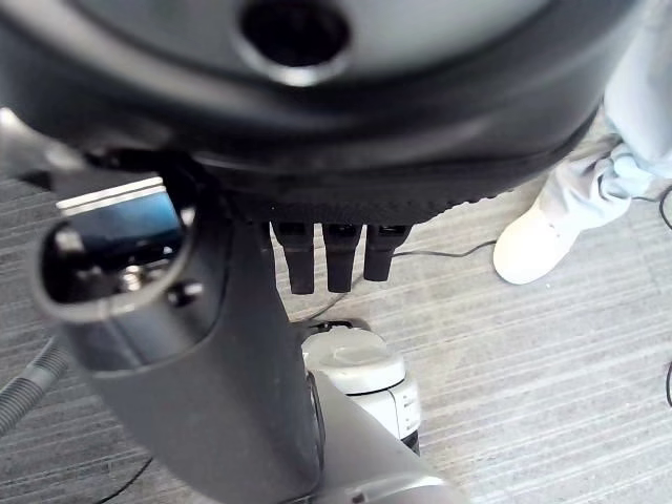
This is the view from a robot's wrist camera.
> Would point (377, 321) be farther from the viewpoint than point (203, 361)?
Yes
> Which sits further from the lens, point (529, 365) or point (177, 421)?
Point (529, 365)
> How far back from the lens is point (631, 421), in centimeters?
Around 57 centimetres
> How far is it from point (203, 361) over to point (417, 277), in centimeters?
Around 59 centimetres
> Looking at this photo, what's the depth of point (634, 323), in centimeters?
Around 59 centimetres
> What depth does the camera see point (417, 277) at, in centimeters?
Around 62 centimetres
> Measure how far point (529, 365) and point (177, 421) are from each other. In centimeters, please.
Around 67 centimetres
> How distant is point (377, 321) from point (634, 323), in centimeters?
Around 48 centimetres
